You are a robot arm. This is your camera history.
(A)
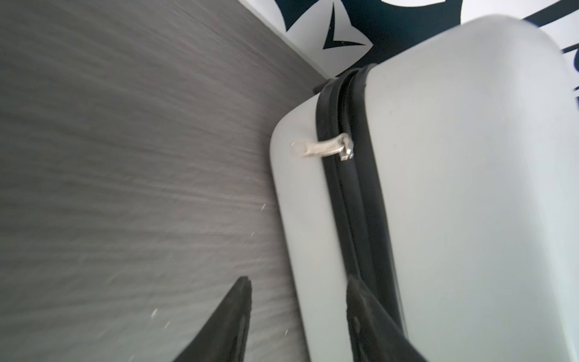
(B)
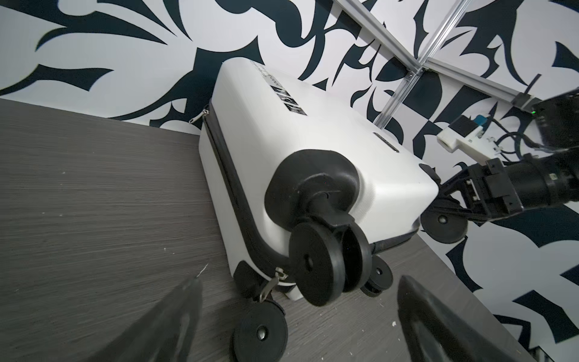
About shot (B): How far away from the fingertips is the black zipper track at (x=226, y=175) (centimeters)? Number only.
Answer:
22.2
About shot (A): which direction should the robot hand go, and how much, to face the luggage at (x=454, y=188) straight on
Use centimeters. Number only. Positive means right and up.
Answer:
(9.2, 2.9)
